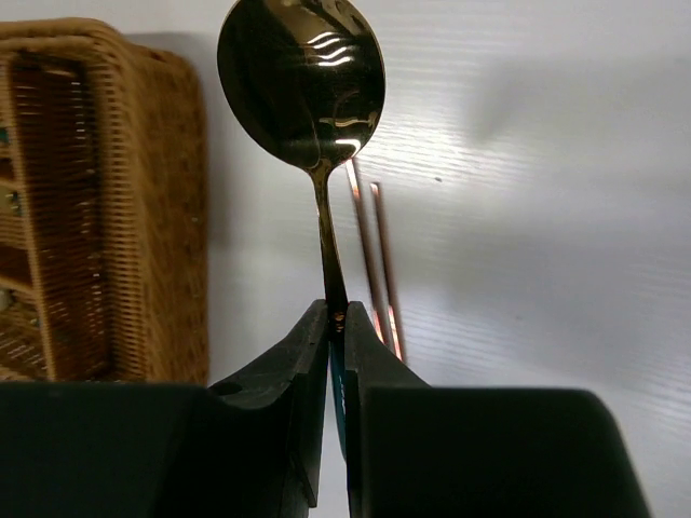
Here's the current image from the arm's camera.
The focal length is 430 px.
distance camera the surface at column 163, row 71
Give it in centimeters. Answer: Approx. 26 cm
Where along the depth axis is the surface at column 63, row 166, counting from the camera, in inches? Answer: Approx. 13 in
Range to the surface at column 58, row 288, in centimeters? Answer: Approx. 33 cm
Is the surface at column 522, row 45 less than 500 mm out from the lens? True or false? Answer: True
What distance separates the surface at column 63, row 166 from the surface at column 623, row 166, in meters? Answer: Approx. 0.37 m
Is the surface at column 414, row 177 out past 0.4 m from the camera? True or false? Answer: False
